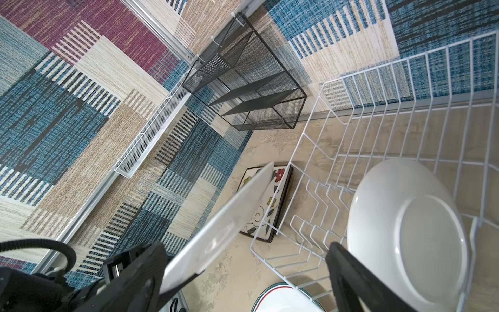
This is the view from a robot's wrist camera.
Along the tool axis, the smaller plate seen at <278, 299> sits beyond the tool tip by 13.8 cm.
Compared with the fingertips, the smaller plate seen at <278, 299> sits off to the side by 6.9 cm right.
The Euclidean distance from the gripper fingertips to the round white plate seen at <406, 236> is 20.4 cm.
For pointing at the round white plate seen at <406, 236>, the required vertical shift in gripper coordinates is down.
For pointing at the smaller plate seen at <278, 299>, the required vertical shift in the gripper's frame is down.
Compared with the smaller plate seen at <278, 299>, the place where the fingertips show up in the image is higher.
